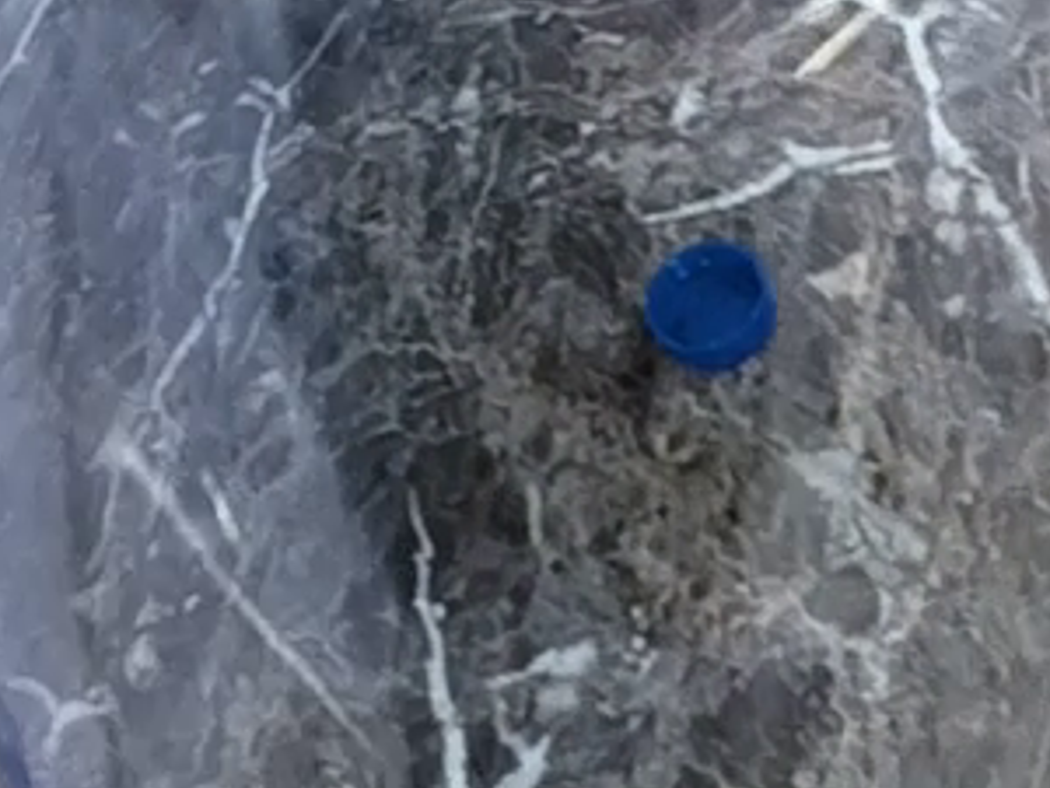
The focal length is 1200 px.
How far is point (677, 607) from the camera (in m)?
0.27
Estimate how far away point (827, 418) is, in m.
0.28
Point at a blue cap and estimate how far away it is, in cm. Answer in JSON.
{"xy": [708, 306], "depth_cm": 30.1}
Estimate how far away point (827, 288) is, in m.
0.29
